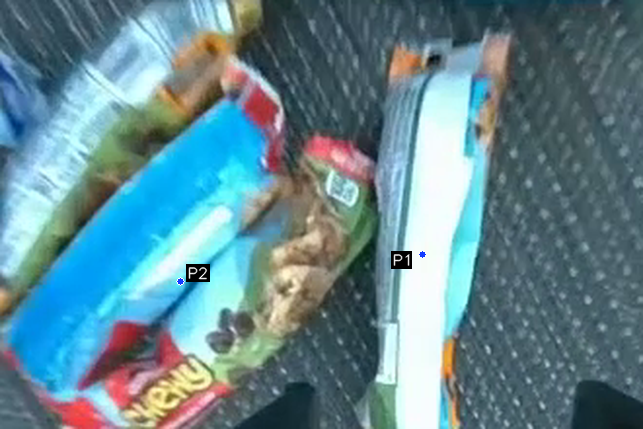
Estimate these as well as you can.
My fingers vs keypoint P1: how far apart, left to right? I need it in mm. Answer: left 5 mm
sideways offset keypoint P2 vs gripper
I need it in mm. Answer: left 79 mm
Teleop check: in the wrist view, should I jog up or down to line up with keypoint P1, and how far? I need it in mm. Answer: up 7 mm
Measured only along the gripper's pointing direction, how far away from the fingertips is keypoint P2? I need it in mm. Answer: approximately 89 mm
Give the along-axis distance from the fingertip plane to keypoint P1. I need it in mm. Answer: approximately 76 mm
